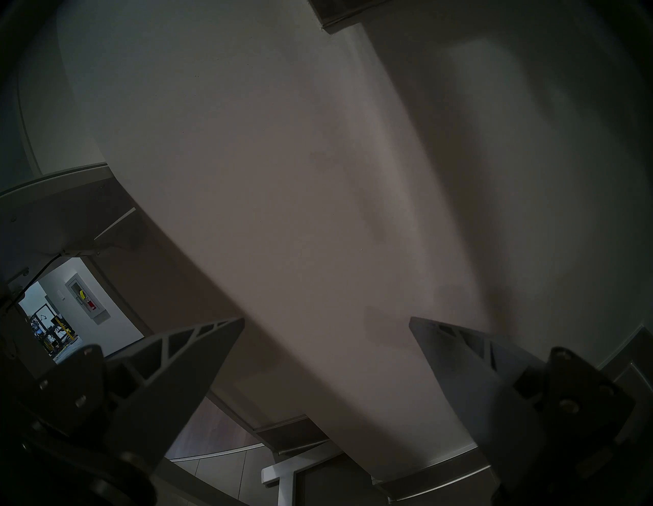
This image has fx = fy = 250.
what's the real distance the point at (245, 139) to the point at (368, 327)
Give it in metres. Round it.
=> Around 0.29 metres
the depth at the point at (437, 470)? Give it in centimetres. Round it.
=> Around 53 centimetres
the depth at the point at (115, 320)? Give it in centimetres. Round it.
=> Around 258 centimetres
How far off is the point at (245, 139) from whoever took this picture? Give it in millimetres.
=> Around 249 millimetres
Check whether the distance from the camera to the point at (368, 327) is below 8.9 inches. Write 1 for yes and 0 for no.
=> 0
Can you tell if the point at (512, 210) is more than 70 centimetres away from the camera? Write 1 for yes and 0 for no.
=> 0
